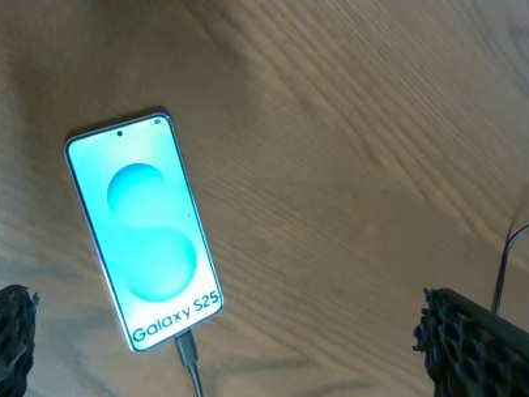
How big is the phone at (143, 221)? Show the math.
Real size ≈ 14.4 cm
Edges: (114, 125), (178, 332)
Size in pixels = √((178 − 114)² + (332 − 125)²) = 217 px
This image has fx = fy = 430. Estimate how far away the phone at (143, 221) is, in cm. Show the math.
Distance = focal length × real size ÷ size in pixels = 430 × 14.4 ÷ 217 = 28.5 cm
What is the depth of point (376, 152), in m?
0.39
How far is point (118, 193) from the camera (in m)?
0.27
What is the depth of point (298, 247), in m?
0.34
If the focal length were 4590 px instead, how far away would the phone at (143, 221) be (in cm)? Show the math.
Distance = focal length × real size ÷ size in pixels = 4590 × 14.4 ÷ 217 = 304.6 cm
